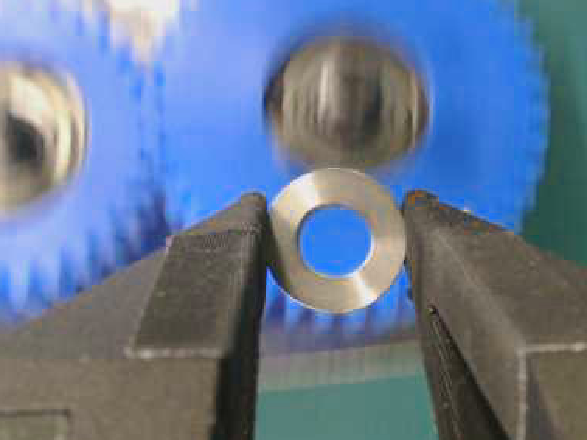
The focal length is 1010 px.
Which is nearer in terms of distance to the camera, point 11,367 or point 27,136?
point 11,367

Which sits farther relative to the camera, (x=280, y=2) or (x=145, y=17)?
(x=145, y=17)

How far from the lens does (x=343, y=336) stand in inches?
9.49

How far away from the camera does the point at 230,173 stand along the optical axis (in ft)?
0.666

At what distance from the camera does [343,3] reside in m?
0.213

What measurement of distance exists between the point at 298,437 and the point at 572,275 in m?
0.160

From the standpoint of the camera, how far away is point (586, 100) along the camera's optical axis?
0.925 feet

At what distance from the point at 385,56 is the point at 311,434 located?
10.2 cm

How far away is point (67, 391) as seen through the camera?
8.2cm

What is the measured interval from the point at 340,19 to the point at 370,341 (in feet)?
0.254

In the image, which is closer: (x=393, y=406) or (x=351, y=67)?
(x=351, y=67)

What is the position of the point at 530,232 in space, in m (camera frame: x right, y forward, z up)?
(0.064, 0.273, -0.003)

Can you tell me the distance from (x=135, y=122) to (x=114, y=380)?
0.417 feet

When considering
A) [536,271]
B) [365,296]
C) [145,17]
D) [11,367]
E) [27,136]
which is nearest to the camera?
[11,367]

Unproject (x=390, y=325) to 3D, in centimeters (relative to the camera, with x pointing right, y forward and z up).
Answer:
(2.3, 24.2, -2.5)

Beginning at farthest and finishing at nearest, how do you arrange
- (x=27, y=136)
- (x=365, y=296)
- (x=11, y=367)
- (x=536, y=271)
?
(x=27, y=136)
(x=365, y=296)
(x=536, y=271)
(x=11, y=367)

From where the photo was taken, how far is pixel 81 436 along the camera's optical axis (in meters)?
0.077

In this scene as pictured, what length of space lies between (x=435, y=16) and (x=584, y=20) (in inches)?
3.60

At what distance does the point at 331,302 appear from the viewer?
158 mm

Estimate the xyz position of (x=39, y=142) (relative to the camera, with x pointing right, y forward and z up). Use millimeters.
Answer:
(-52, 205, 16)

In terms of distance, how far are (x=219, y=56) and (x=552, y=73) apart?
4.52 inches

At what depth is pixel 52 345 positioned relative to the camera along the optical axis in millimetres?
90

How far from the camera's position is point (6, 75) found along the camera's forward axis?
0.682ft
